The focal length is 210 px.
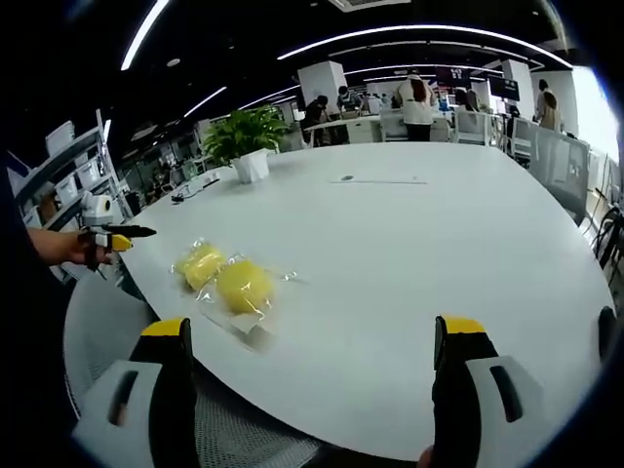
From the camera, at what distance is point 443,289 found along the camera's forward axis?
220mm

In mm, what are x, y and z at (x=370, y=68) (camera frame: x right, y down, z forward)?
(1797, -5134, 4863)

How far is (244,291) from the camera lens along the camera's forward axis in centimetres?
25.4

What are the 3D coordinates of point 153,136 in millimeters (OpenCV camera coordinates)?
(-4847, -2858, 4331)

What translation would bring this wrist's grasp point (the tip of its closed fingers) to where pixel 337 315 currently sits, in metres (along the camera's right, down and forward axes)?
(0.018, 0.049, 0.107)

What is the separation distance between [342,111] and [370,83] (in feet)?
10.863

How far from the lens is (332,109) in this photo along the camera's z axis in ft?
16.227

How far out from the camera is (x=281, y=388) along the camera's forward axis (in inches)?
6.50

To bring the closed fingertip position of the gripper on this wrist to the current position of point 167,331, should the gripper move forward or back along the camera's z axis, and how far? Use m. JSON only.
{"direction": "back", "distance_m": 0.051}

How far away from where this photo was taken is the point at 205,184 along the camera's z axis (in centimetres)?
116.4

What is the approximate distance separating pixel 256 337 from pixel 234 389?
0.251ft

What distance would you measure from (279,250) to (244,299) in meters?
0.145

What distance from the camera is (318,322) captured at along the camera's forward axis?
0.762 ft

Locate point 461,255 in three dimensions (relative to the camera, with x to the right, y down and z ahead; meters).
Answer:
(0.226, 0.039, 0.253)

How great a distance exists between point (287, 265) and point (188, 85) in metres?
5.184

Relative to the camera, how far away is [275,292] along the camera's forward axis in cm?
28.9

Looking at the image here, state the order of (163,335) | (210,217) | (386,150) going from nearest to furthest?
(163,335)
(210,217)
(386,150)

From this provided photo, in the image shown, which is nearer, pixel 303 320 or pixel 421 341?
pixel 421 341

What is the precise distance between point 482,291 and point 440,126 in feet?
9.655

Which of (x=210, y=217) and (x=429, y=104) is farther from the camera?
(x=429, y=104)

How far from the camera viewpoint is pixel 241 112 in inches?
27.48

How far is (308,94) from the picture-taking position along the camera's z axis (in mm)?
4916

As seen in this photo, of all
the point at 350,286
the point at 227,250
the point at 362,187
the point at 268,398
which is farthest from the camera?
the point at 362,187

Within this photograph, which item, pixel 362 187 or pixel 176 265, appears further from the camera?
pixel 362 187

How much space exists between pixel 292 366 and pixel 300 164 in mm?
876

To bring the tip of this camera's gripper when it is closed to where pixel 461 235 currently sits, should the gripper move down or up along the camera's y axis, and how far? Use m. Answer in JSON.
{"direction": "up", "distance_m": 0.046}

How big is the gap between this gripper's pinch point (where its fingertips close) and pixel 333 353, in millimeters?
101
